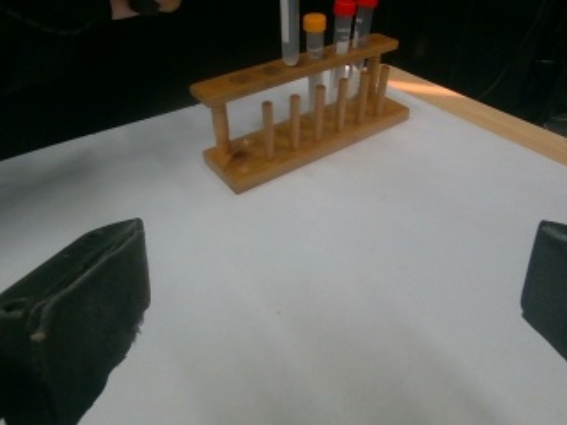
the camera and pixel <495, 335> less than 13 cm apart?

no

the camera and pixel <264, 383> less than 40 cm apart?

yes

the camera and pixel <123, 144> less than 20 cm apart?

no

the camera and pixel <452, 29> less than 100 cm apart?

no

the camera and pixel <61, 170> less than 30 cm apart?

no

the camera and pixel <404, 174> less than 85 cm apart?

yes

does pixel <220, 232> exceed 10 cm in distance from the camera

yes

How far would I have to move to get from pixel <404, 174> to pixel <264, 383> in a straight line (cm)?

24.4

